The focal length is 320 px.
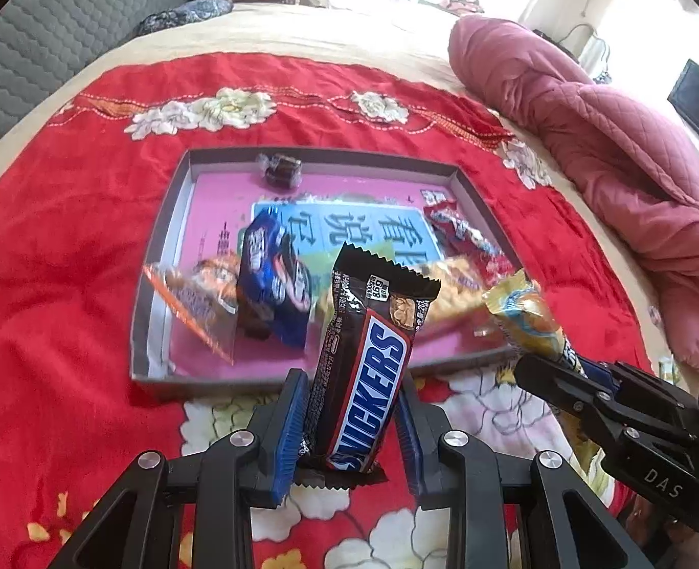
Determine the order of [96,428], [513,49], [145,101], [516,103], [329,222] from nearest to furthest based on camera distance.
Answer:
[96,428] < [329,222] < [145,101] < [513,49] < [516,103]

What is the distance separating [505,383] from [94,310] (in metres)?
0.324

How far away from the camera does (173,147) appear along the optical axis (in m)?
0.298

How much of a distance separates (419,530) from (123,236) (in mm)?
305

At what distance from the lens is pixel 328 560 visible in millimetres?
126

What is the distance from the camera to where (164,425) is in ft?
0.472

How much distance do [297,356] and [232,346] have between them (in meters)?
0.048

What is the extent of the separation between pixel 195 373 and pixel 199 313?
0.043 metres

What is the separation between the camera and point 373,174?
331 mm

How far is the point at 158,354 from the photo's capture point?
168 millimetres

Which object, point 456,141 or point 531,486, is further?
point 456,141

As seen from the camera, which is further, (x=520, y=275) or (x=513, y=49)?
(x=513, y=49)

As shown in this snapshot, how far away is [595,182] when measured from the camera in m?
0.490

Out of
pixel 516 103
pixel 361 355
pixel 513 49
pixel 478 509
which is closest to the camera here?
pixel 478 509

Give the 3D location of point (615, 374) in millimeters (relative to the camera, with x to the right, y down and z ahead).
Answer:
(155, 50, 129)

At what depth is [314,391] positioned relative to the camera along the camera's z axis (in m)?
0.103

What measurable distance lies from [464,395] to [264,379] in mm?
141

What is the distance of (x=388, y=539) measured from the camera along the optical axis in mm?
139

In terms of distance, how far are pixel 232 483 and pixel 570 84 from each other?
0.819 m

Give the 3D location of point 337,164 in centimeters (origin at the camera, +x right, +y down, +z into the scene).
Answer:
(-1.3, -12.6, 31.6)

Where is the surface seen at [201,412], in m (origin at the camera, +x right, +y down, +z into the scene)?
(-0.086, 0.073, 0.158)

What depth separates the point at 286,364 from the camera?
19.3cm

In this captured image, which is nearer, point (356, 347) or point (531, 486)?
point (531, 486)
